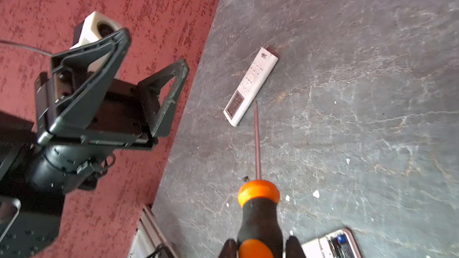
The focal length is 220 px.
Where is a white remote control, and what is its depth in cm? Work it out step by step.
Pixel: (264, 62)
Endpoints: (228, 120), (270, 52)
Size in pixels = √((270 - 228)² + (120 - 52)²) = 80 px
Real size ≈ 15.2 cm
Distance = focal length × real size / size in pixels = 220 × 15.2 / 80 = 41.8 cm
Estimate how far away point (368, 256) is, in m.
0.239
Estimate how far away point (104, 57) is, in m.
0.189
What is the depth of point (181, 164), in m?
0.603
